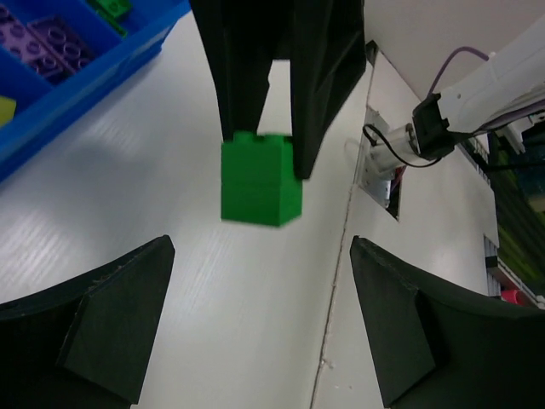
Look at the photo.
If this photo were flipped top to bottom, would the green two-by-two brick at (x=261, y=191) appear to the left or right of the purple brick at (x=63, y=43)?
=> Right
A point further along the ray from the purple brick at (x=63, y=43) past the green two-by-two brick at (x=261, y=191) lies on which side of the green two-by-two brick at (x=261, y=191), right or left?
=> Right
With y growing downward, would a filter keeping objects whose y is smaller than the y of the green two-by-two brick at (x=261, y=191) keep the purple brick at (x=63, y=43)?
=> Yes
